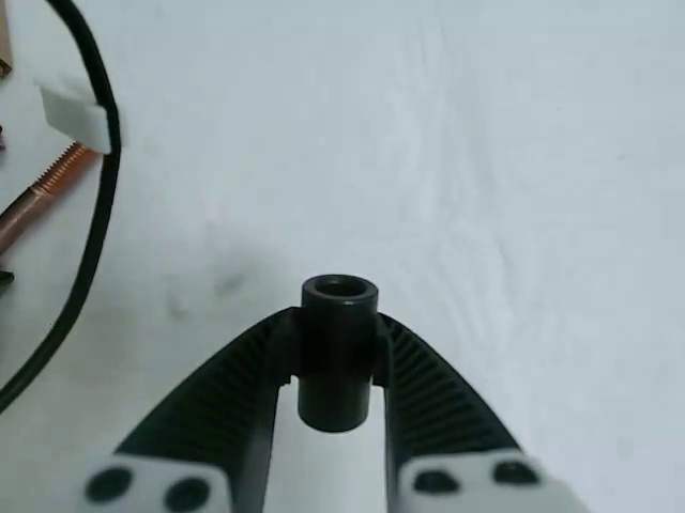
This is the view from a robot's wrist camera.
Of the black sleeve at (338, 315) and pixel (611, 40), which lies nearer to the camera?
Going with the black sleeve at (338, 315).
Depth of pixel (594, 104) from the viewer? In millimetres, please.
Around 182mm.
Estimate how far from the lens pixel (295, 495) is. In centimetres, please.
Looks like 16.9cm.
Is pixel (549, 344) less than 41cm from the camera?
yes
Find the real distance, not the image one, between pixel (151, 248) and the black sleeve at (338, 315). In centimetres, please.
Straight line: 9.7cm.
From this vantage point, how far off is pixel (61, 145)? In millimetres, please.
191mm from the camera.
